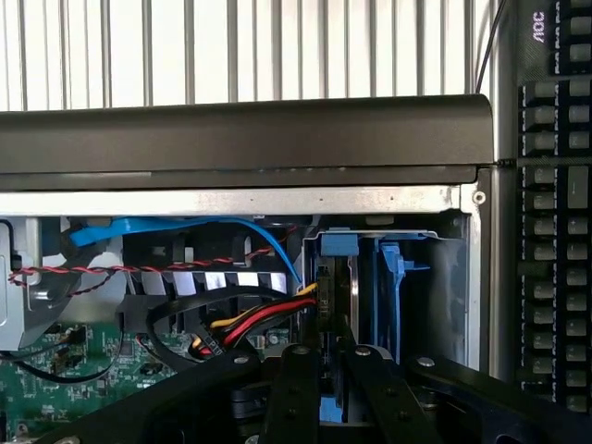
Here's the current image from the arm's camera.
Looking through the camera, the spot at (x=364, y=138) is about 14.4 centimetres away.
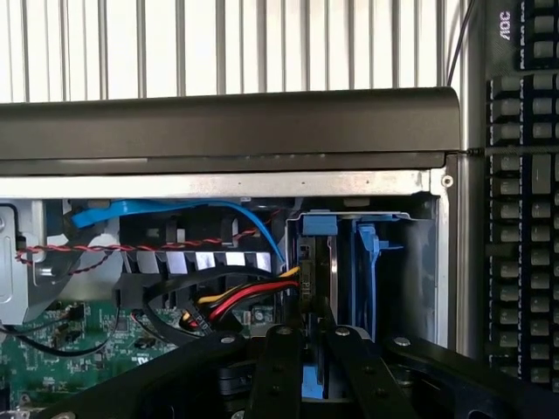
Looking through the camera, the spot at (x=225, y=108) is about 15.4 centimetres away.
